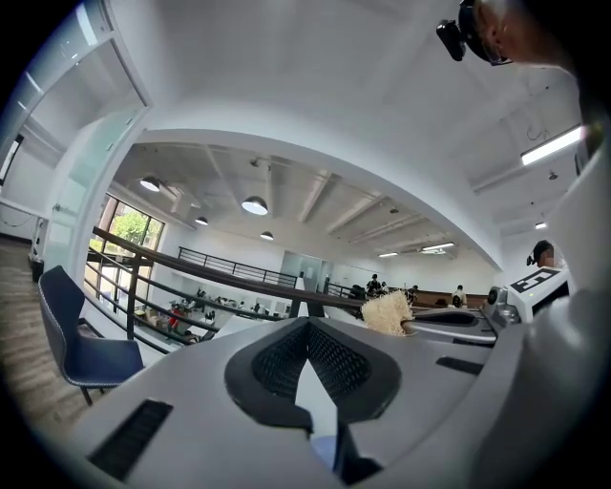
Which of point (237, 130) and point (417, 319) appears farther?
point (237, 130)

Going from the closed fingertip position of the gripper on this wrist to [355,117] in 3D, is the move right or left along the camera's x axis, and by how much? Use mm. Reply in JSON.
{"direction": "right", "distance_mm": 632}

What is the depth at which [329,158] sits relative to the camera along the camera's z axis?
1.23 meters

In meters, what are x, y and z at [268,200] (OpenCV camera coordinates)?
(-1.331, -1.737, 5.145)

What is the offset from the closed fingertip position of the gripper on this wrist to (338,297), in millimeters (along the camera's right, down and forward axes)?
(255, 342, 958)

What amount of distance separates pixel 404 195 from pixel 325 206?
4066 millimetres

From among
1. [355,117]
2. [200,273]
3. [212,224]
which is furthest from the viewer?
[212,224]

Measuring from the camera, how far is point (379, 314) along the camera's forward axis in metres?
0.14

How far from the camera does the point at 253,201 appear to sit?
2.60m

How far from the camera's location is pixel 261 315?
36.44 inches

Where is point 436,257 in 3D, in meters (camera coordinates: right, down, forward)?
(5.306, 0.432, 4.589)

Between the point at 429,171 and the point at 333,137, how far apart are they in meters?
1.55

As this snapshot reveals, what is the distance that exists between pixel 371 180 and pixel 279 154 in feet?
3.28

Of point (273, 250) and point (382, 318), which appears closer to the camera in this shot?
point (382, 318)

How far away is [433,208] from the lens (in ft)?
4.74

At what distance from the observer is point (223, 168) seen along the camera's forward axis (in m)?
3.72

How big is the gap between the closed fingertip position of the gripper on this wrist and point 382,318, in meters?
0.09

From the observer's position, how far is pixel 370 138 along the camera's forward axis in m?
1.38

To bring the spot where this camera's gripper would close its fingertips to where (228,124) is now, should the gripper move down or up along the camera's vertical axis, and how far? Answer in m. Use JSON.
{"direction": "up", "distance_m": 1.242}

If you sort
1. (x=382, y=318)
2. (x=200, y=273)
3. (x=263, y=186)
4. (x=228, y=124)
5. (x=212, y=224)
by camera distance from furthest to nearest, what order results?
(x=212, y=224) > (x=263, y=186) > (x=228, y=124) > (x=200, y=273) > (x=382, y=318)

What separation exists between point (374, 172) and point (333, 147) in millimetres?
480

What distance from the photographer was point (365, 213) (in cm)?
482.6

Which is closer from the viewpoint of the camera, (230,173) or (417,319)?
(417,319)

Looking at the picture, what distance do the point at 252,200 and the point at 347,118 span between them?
2058mm

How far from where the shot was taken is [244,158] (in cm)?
325.8

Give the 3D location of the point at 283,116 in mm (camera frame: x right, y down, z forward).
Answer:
(-223, -1353, 1196)

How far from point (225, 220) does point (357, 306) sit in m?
6.68
